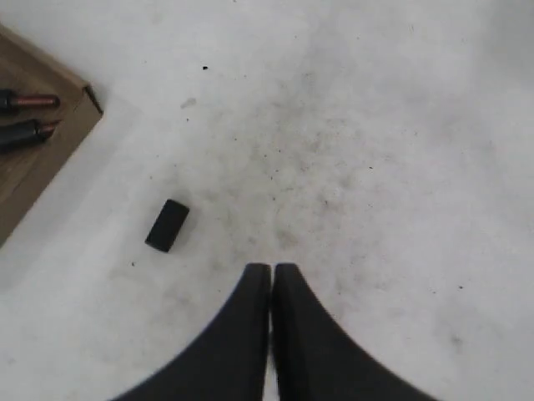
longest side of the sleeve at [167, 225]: 3.5 cm
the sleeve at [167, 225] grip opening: 1.7 cm
